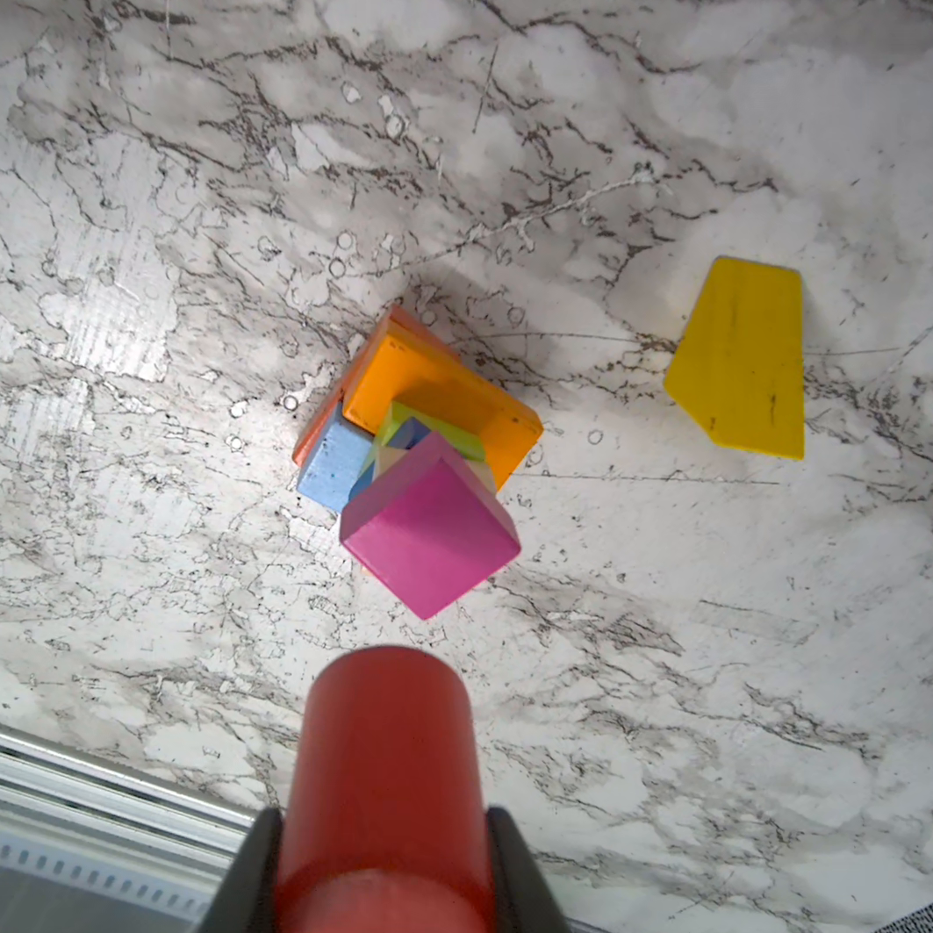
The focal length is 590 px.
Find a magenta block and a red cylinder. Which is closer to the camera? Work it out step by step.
Magenta block: pixel (425, 528), depth ≈ 12.9 cm
Red cylinder: pixel (384, 864), depth ≈ 7.1 cm
Depths: 7.1 < 12.9
Closer: red cylinder
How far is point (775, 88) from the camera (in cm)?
16.2
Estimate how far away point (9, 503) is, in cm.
23.6
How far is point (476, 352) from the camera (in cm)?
20.1
